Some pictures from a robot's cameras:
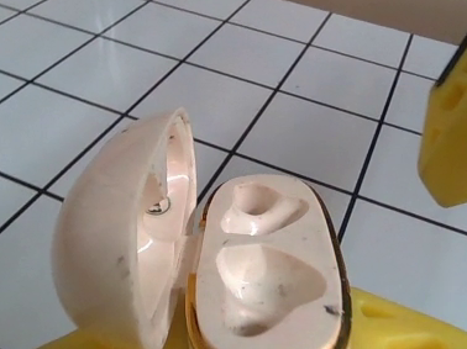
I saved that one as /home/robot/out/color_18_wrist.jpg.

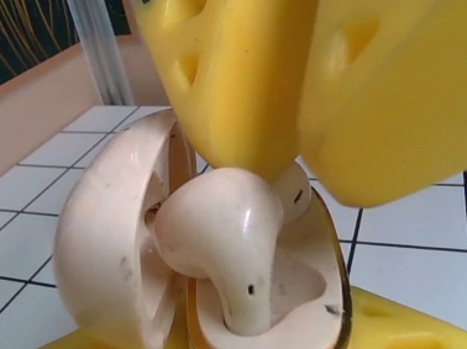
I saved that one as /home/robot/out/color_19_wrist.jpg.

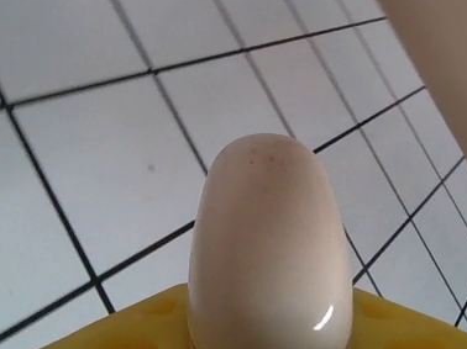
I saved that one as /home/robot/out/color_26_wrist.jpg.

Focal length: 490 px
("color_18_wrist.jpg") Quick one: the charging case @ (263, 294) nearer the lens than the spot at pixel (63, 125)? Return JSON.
{"result": true}
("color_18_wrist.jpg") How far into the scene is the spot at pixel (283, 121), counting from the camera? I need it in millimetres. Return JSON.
{"result_mm": 420}
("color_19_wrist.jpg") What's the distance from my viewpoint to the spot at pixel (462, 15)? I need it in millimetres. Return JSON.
{"result_mm": 45}
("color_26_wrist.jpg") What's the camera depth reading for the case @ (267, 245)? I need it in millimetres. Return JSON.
{"result_mm": 61}
